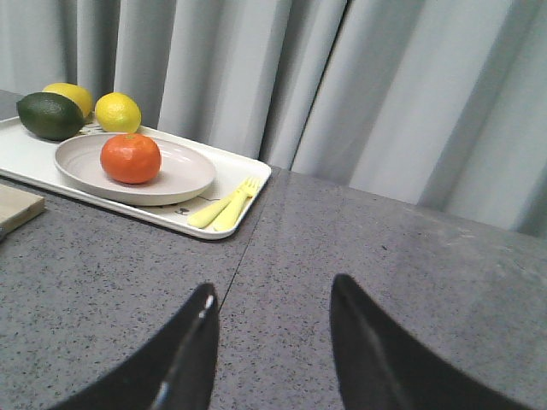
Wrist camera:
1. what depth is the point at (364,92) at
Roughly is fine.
0.67 meters.
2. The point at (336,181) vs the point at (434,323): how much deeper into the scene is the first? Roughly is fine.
0.32 meters.
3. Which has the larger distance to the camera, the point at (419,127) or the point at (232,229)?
The point at (419,127).
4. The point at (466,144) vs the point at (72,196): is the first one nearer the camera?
No.
